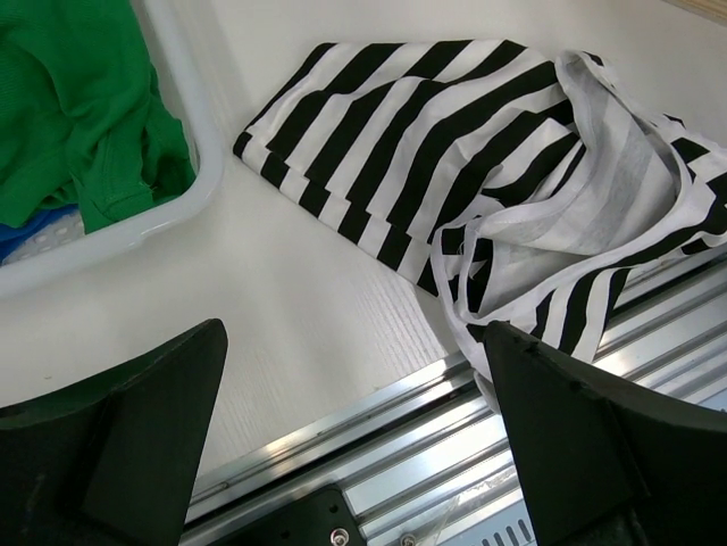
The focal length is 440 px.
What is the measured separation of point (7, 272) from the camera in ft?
0.788

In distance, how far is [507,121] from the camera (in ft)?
1.139

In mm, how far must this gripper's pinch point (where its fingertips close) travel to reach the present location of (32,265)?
206

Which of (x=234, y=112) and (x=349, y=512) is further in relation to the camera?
(x=234, y=112)

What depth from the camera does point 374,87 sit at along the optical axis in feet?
1.194

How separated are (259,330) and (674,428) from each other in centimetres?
31.3

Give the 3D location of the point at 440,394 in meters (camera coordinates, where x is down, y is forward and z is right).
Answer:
(0.094, 0.355, 0.060)

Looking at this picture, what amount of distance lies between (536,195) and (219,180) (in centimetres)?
23.1

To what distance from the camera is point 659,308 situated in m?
0.376

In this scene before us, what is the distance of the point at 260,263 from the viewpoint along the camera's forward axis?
0.354 m

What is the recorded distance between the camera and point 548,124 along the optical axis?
1.133 feet

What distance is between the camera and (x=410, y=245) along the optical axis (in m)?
0.362

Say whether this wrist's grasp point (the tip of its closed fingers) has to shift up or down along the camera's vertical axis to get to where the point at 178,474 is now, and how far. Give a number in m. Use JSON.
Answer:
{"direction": "down", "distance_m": 0.031}

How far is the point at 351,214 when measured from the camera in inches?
14.24

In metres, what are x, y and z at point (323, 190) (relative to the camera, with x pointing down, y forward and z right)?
(-0.071, 0.361, -0.034)

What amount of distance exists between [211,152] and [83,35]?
0.331 ft

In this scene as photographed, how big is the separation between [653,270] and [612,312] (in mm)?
54

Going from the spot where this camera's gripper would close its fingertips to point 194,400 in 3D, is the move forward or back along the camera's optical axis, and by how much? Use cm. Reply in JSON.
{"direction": "back", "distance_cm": 2.6}

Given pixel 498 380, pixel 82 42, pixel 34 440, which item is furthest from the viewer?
pixel 82 42

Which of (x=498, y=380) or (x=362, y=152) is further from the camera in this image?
(x=362, y=152)

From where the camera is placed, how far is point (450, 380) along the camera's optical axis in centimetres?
35.7

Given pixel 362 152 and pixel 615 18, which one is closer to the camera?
pixel 362 152

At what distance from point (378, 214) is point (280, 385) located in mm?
157

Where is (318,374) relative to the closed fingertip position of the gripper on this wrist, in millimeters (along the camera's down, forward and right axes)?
(57, 199, -35)

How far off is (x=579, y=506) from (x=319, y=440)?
27.9 cm

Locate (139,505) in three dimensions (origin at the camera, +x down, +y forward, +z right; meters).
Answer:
(0.048, 0.093, -0.048)

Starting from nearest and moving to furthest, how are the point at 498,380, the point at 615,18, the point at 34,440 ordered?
1. the point at 34,440
2. the point at 498,380
3. the point at 615,18
